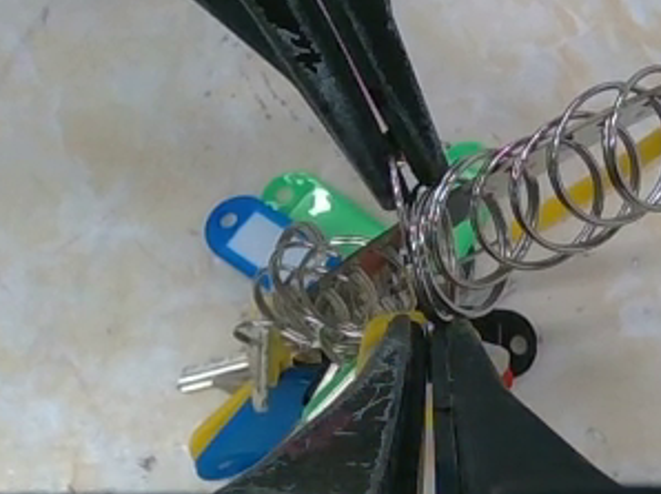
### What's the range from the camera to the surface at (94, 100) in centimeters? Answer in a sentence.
The depth of the surface at (94, 100) is 29.4 centimetres.

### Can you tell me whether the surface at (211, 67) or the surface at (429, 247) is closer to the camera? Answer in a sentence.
Comparing the surface at (211, 67) with the surface at (429, 247), the nearer to the camera is the surface at (429, 247).

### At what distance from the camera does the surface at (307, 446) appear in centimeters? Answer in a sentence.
Along the camera's viewing axis, the surface at (307, 446) is 9.2 centimetres out.

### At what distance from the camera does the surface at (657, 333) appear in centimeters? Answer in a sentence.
In camera coordinates, the surface at (657, 333) has a depth of 27.7 centimetres.

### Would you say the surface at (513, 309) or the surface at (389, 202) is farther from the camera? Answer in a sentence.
Comparing the surface at (389, 202) and the surface at (513, 309), the more distant object is the surface at (513, 309).

